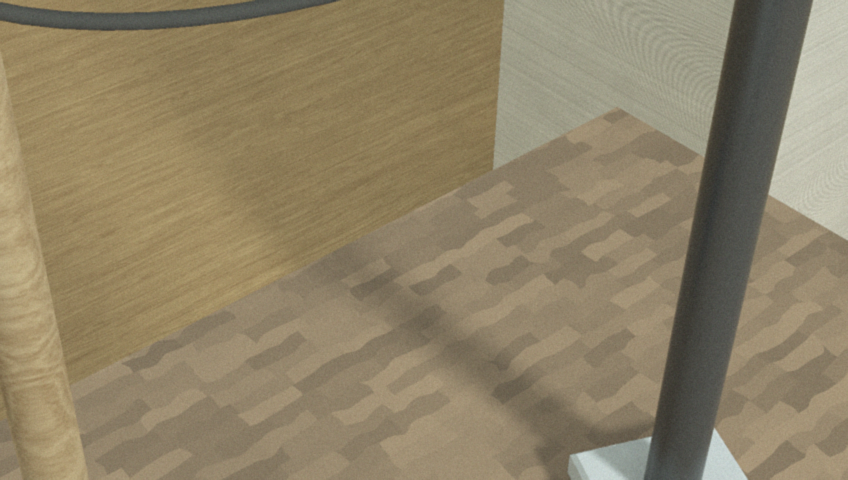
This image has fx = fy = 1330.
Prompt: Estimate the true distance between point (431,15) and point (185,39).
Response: Just about 50.6 centimetres.

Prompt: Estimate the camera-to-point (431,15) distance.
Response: Roughly 274.9 centimetres.

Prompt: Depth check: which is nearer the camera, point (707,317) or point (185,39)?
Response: Looks like point (707,317).

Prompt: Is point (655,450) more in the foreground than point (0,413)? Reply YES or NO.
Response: YES

